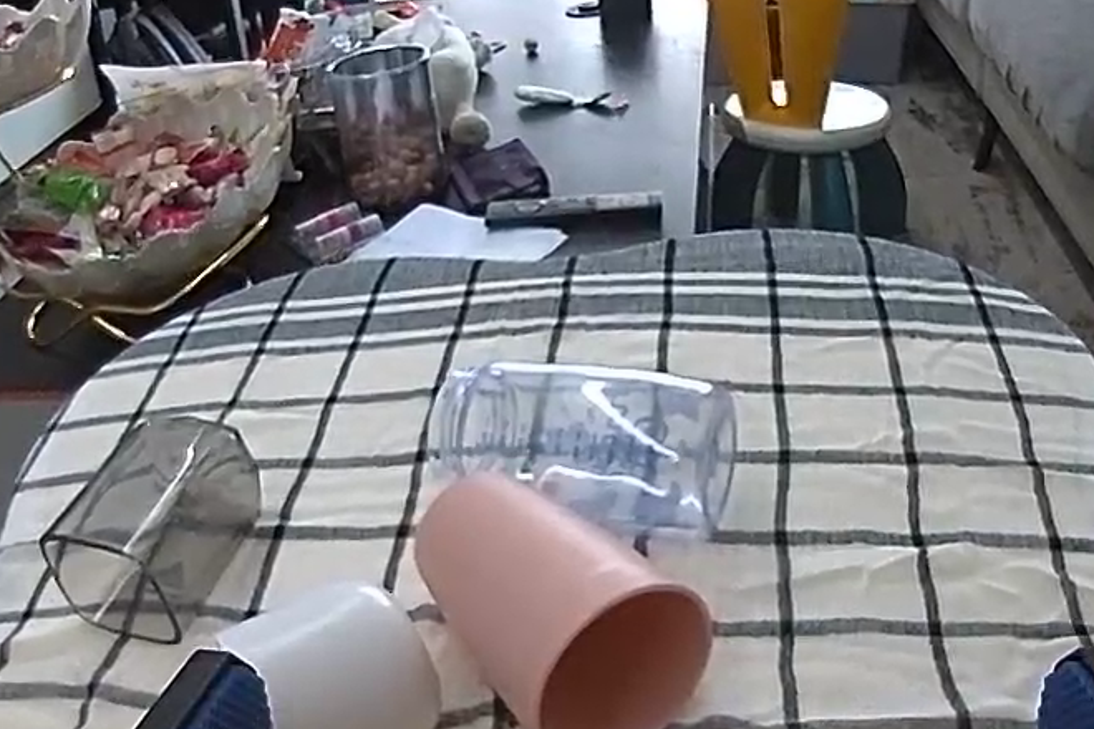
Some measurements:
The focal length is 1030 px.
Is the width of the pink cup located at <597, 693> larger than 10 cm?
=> No.
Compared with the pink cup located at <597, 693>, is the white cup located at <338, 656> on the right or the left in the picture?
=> Left.
